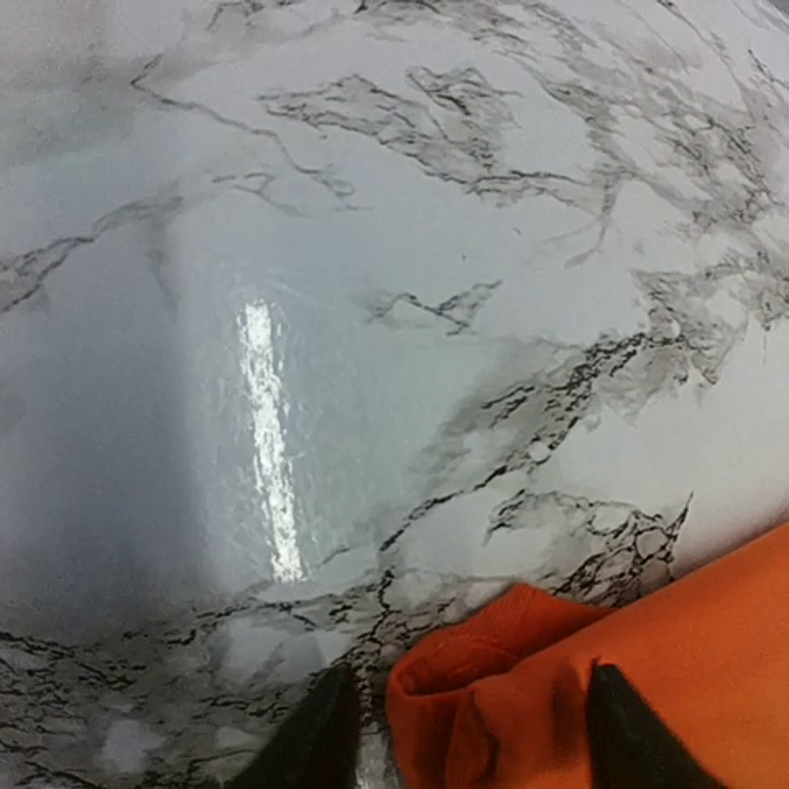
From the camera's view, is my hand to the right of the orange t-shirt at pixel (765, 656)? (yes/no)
No

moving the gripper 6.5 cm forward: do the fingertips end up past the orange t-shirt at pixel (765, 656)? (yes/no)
Yes

